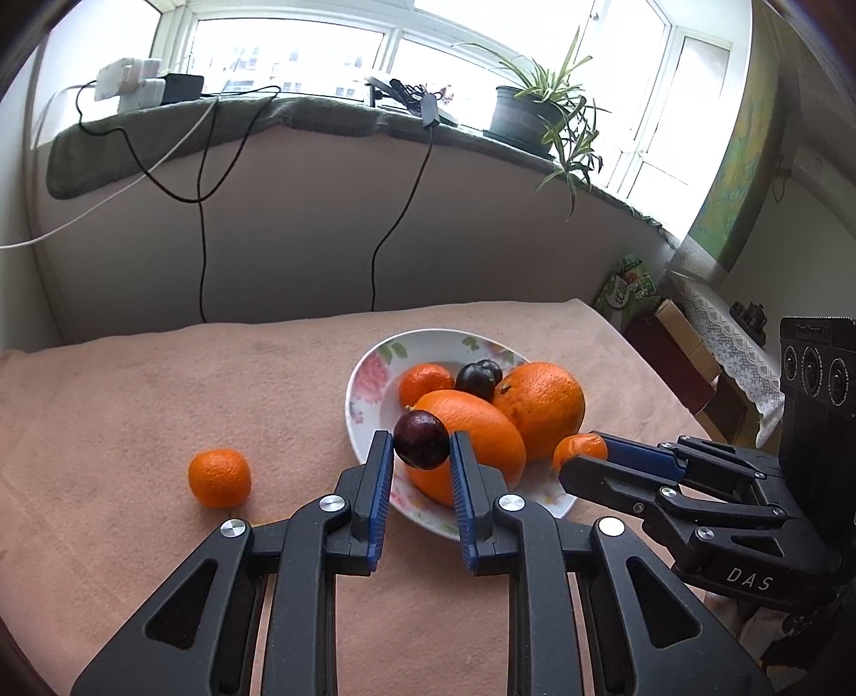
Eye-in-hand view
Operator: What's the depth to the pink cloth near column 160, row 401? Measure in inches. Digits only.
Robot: 7.1
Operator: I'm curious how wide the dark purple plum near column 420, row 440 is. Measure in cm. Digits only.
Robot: 2.1
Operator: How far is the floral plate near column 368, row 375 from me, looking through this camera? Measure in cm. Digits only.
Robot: 22.6
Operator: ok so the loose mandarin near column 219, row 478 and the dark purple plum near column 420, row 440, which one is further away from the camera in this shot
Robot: loose mandarin
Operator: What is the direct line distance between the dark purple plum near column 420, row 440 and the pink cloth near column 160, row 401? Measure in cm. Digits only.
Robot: 20.0
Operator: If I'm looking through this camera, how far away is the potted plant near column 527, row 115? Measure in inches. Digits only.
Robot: 17.3
